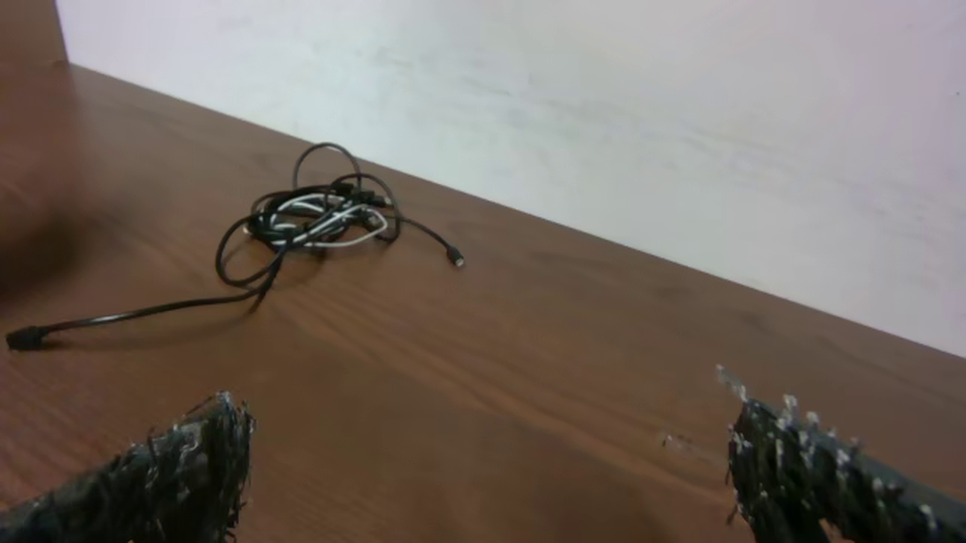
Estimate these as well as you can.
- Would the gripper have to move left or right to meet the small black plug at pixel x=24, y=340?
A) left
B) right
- A
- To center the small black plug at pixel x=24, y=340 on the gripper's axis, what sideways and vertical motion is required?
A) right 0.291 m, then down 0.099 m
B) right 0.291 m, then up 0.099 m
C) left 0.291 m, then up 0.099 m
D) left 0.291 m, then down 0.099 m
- D
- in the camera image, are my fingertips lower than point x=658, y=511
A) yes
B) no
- B
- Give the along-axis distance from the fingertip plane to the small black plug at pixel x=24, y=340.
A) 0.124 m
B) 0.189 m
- B
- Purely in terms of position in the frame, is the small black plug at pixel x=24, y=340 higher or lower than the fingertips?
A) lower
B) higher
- B
